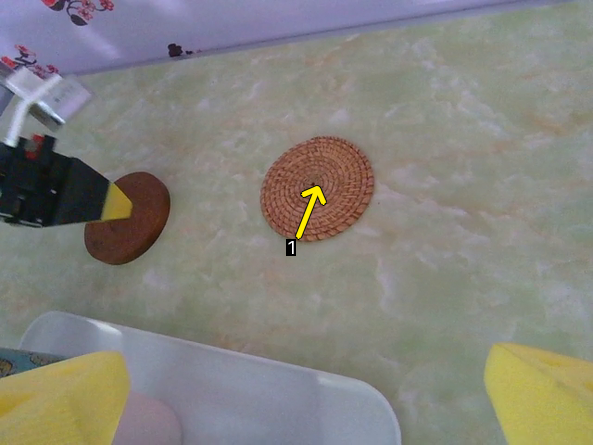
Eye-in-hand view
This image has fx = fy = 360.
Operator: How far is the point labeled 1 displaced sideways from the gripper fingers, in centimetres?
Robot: right by 1.5 cm
